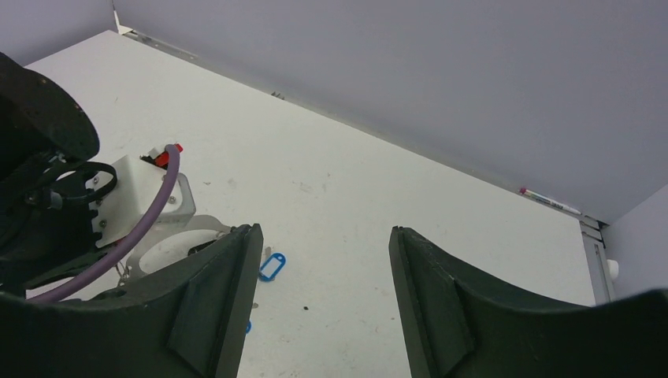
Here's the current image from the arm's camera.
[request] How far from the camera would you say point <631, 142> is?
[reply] 59.0 centimetres.
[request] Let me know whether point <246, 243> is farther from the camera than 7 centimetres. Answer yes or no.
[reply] Yes.
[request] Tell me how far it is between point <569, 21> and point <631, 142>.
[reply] 25.1 centimetres.
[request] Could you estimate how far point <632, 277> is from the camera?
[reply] 59.5 centimetres.
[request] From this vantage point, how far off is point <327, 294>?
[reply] 46.5 centimetres.
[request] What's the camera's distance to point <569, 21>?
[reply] 50.8 centimetres.
